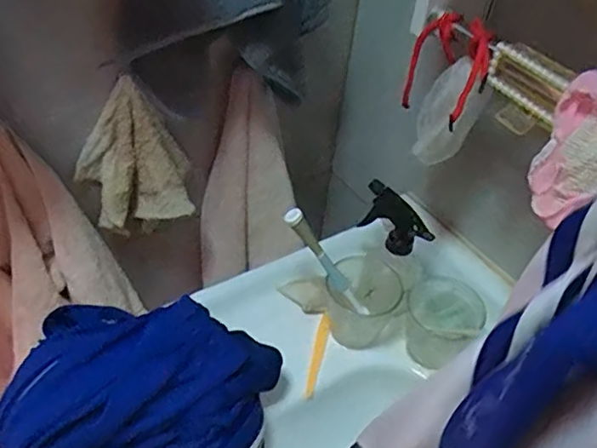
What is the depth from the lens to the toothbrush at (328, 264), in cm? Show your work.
Edges: (288, 210), (362, 314)
True span parallel to the image plane: about 13.6 cm
Span in the image = sqrt((362 - 288)^2 + (314 - 210)^2) = 128 px
Focal length: about 600 px
Depth = focal length * true span / span in the image = 600 * 13.6 / 128 = 63.8 cm
